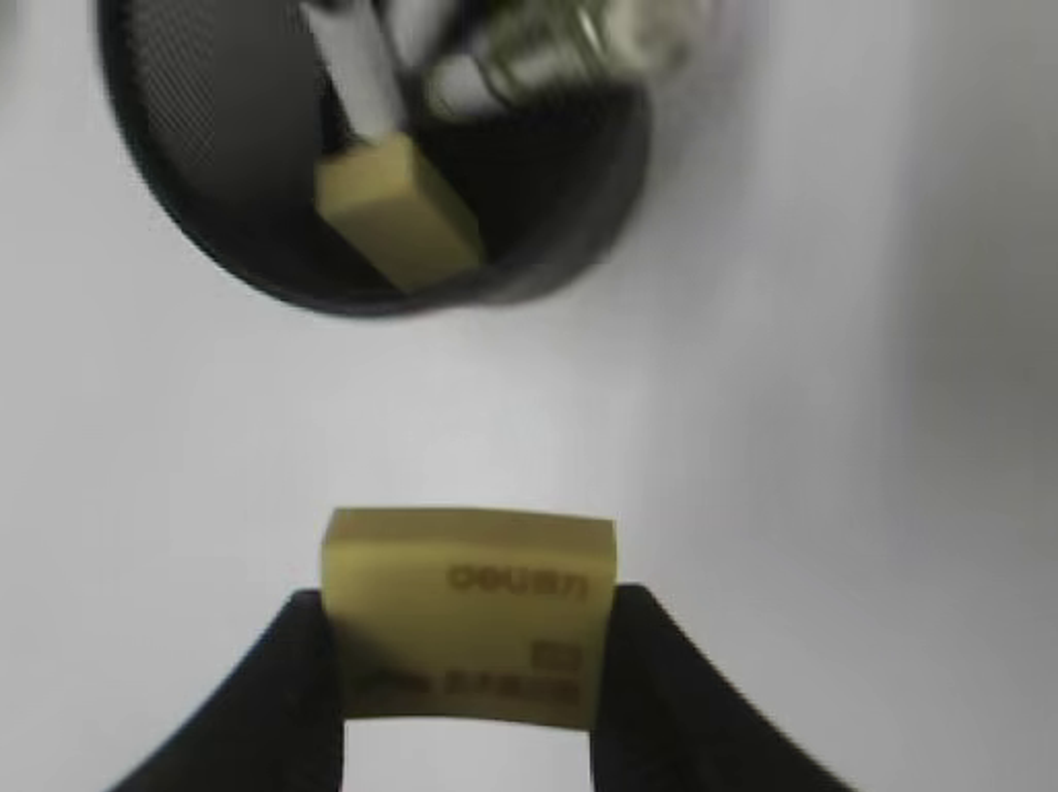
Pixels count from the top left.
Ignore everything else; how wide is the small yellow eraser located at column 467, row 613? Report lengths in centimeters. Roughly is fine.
3 cm
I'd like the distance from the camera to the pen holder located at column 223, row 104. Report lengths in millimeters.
185 mm
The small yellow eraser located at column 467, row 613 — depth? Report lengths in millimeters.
106 mm
